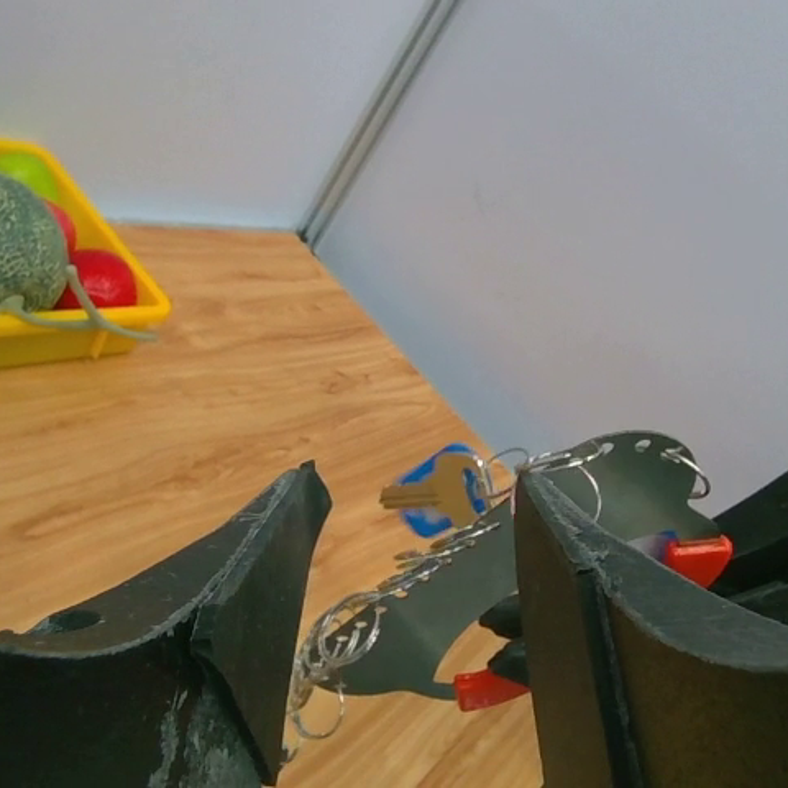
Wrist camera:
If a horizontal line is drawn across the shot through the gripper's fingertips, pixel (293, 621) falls below it.
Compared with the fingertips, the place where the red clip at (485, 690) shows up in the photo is lower.
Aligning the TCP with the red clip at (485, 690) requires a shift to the right.
